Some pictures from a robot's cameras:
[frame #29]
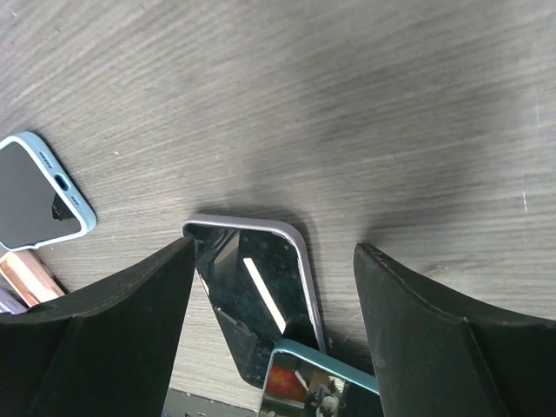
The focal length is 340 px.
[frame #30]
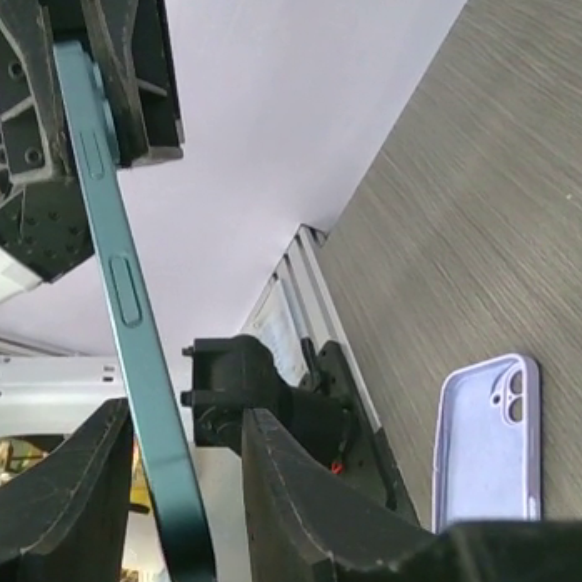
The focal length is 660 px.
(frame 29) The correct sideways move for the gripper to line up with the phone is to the left.
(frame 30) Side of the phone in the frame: right.
